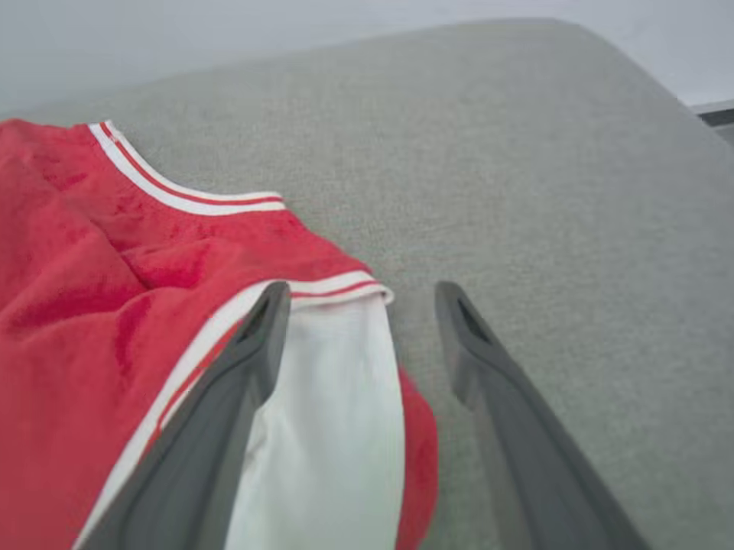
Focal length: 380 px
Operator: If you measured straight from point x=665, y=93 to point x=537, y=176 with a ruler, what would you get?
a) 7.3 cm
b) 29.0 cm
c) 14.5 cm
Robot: c
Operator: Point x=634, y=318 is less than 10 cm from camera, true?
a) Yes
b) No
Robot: b
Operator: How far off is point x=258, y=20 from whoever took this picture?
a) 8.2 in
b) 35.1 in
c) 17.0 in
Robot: c
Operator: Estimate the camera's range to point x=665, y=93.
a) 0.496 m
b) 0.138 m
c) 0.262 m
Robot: c
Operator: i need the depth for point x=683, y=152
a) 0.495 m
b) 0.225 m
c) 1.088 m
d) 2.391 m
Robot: b
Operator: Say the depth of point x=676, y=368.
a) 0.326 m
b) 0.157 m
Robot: b
